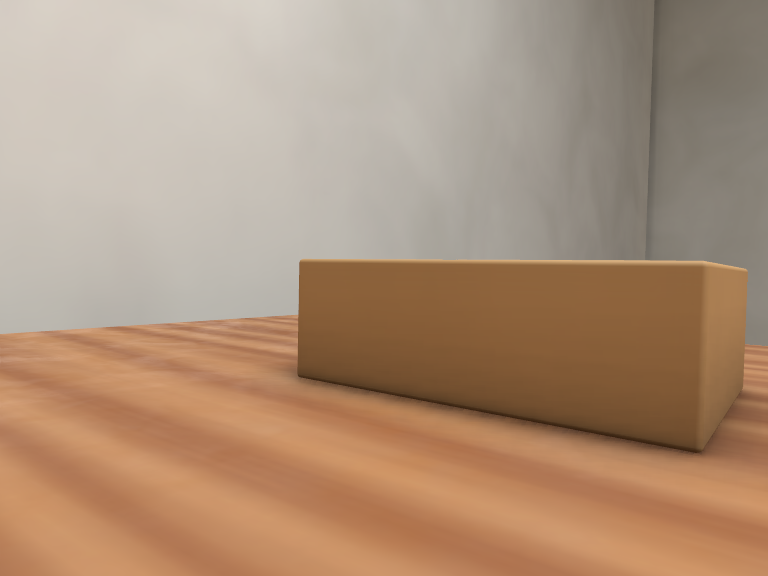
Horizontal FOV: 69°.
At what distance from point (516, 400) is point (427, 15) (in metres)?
1.13

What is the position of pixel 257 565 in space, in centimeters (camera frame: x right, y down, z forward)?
(-2.3, 5.1, 10.2)

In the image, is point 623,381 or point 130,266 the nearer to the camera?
point 623,381

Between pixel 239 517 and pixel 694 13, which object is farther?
pixel 694 13

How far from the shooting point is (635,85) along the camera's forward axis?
2.48m

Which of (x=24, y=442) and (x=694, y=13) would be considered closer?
(x=24, y=442)

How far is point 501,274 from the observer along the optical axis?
0.21 metres

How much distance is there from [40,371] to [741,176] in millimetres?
2931

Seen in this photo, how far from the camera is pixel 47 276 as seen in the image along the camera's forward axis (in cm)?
60.0

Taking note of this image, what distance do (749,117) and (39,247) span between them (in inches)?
113.15

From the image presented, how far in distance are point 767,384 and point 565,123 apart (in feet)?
5.50

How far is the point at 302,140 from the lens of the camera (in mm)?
890

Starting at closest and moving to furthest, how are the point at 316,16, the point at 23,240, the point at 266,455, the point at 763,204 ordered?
the point at 266,455 → the point at 23,240 → the point at 316,16 → the point at 763,204

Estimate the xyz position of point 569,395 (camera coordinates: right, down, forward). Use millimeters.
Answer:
(65, 38, 196)

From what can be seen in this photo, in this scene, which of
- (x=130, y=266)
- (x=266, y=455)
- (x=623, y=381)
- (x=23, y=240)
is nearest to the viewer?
(x=266, y=455)

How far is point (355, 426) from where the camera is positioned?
0.19m

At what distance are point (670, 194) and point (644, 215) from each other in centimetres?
16.7

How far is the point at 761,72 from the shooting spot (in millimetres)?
2477

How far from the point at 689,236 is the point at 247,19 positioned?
2496mm

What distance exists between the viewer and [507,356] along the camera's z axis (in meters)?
0.21

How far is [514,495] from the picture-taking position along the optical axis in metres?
0.14

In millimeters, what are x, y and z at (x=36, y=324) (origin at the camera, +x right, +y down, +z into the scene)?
(-372, 39, 594)

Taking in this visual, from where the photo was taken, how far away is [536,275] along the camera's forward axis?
0.20 m
